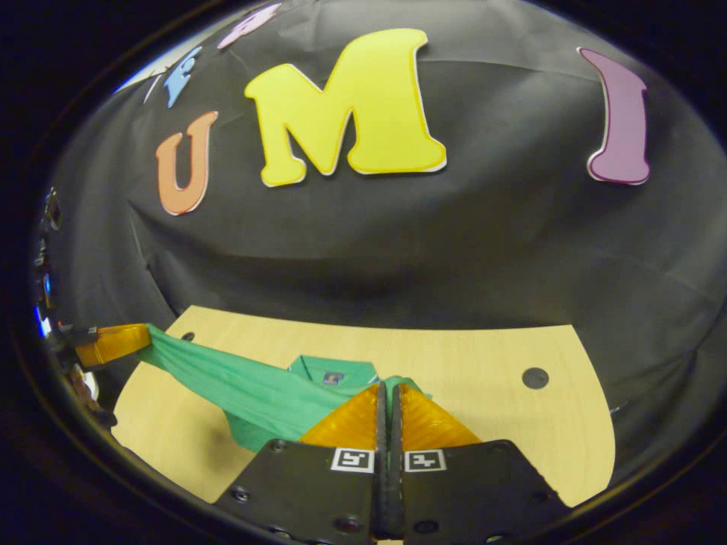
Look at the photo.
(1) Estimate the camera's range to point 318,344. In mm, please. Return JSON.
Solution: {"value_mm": 490}
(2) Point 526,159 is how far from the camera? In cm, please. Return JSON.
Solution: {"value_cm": 24.5}
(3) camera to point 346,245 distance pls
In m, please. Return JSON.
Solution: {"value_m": 0.438}
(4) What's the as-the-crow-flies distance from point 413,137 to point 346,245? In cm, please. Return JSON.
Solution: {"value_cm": 24.1}
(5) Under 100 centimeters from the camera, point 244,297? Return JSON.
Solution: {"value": true}
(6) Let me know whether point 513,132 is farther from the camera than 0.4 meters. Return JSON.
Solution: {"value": false}
